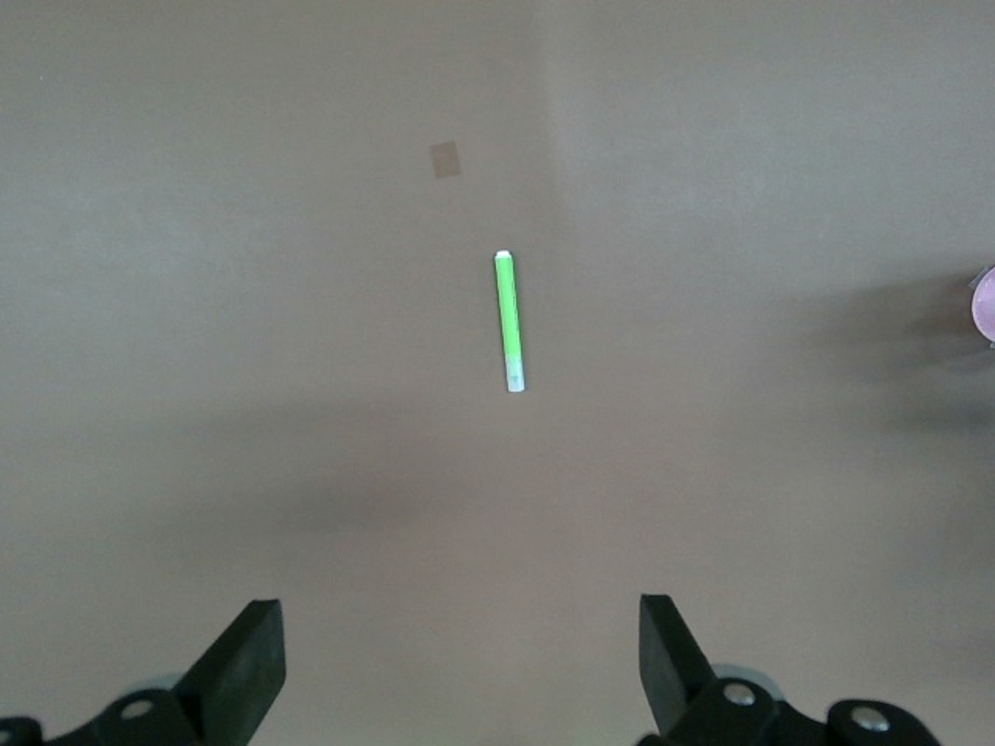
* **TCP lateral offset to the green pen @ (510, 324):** Right 1.7 cm.
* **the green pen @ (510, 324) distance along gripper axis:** 41.3 cm.
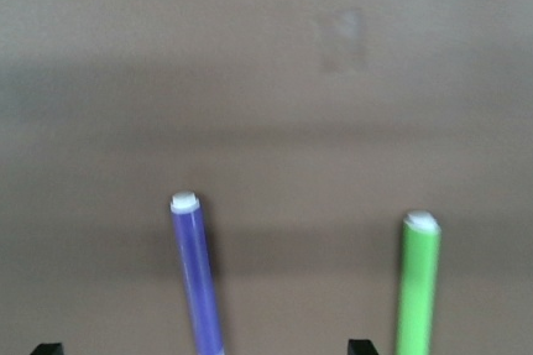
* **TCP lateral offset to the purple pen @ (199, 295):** Left 1.2 cm.
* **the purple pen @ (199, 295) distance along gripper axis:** 10.0 cm.
